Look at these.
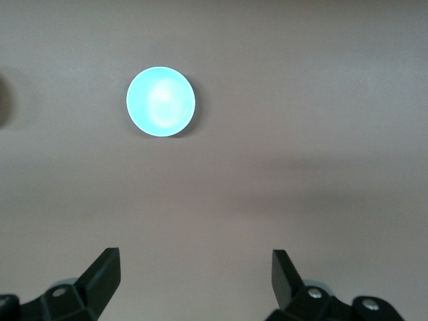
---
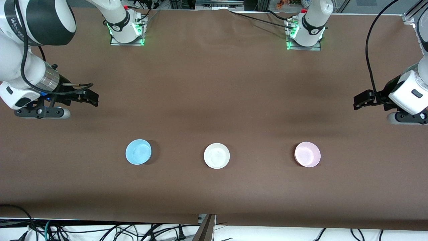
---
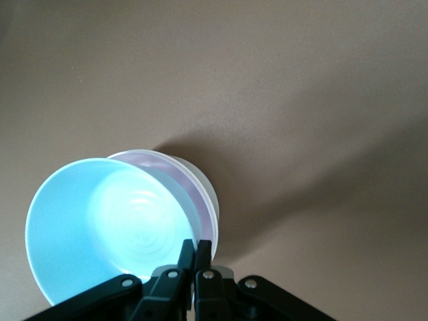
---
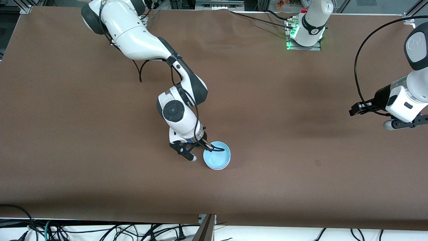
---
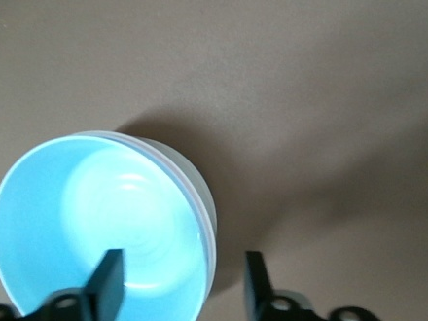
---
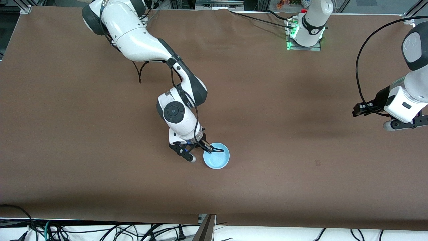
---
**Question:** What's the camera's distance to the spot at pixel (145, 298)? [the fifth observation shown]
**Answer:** 229 mm

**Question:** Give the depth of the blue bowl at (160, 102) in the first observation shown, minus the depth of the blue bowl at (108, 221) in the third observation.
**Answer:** 296 mm

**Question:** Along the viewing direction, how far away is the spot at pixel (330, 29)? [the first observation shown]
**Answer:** 472 mm

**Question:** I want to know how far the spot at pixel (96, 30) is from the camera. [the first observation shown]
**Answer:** 469 mm

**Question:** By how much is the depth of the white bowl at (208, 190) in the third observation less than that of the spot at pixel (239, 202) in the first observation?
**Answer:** 310 mm

